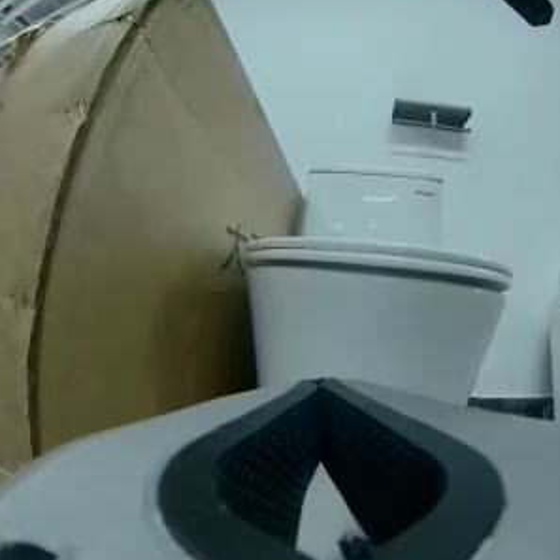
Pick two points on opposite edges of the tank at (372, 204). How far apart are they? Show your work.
Actual size: about 35.9 cm
Edges: (305, 200), (441, 210)
Size in the image = sqrt((441 - 305)^2 + (210 - 200)^2) = 136 px
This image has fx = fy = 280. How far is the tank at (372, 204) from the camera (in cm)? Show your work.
Distance from the camera = focal length * actual size / size in the image = 280 * 35.9 / 136 = 73.9 cm
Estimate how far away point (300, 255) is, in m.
0.26
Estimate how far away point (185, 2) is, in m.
0.22
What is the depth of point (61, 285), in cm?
15.1
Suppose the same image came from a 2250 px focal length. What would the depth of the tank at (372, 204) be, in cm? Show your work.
Distance from the camera = focal length * actual size / size in the image = 2250 * 35.9 / 136 = 593.9 cm
